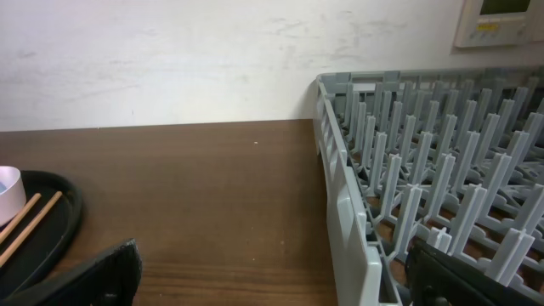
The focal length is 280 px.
* **shift to point the gripper at the round black tray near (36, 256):** 266 mm left, 166 mm down
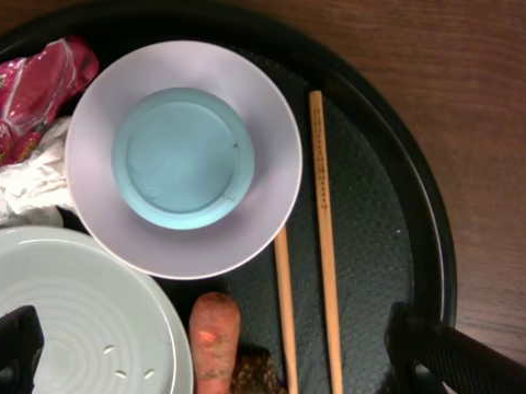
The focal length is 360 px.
* **shift to point the gripper at the plate near (117, 345):** 63 mm left, 112 mm down
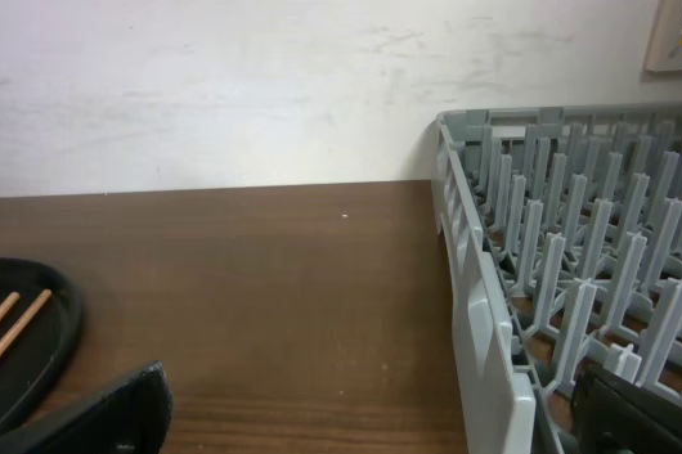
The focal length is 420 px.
* **shift to point the gripper at the round black tray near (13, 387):** 266 mm left, 166 mm down
